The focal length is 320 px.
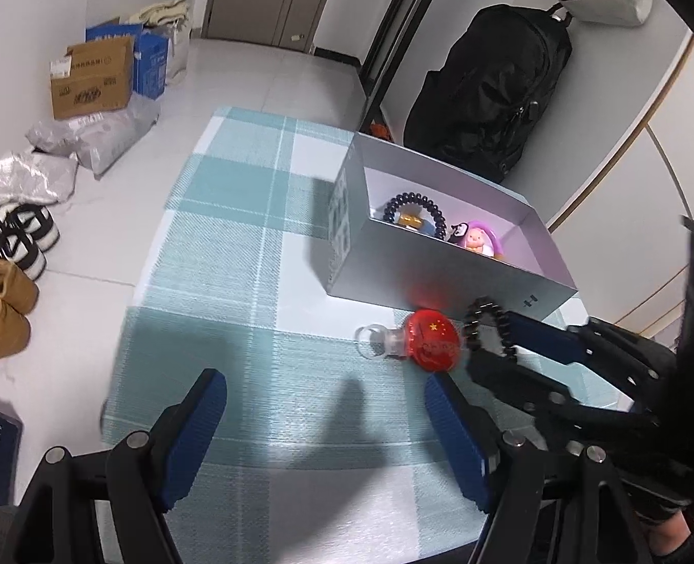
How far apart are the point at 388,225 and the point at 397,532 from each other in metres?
0.15

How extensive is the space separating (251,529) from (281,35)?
2.62 meters

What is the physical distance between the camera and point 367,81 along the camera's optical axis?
1753 millimetres

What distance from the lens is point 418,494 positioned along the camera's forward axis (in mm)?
134

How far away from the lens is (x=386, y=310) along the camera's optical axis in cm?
20.0

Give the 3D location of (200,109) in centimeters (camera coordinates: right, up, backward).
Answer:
(-57.2, 70.3, -103.0)

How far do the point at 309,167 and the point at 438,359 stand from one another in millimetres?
191

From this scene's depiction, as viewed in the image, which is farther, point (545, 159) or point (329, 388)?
point (545, 159)

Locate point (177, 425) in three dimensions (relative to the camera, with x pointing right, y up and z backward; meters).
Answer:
(-0.046, -0.039, -0.071)

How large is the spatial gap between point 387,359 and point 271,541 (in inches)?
4.60

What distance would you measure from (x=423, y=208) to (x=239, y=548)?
260 millimetres

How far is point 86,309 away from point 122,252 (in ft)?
0.53

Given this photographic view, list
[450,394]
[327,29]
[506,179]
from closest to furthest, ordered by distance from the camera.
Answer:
[450,394]
[506,179]
[327,29]

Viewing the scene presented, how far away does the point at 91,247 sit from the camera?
560 mm

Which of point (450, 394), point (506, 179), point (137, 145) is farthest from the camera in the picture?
point (137, 145)

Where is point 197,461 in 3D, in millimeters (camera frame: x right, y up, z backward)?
(-43, -52, -74)

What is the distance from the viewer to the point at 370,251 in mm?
161

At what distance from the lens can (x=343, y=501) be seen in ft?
0.40

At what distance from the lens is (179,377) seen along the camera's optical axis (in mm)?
128

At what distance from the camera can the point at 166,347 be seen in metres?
0.13

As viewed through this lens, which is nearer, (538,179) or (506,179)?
(538,179)

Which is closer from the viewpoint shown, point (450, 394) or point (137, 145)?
point (450, 394)

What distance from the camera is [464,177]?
0.23 metres
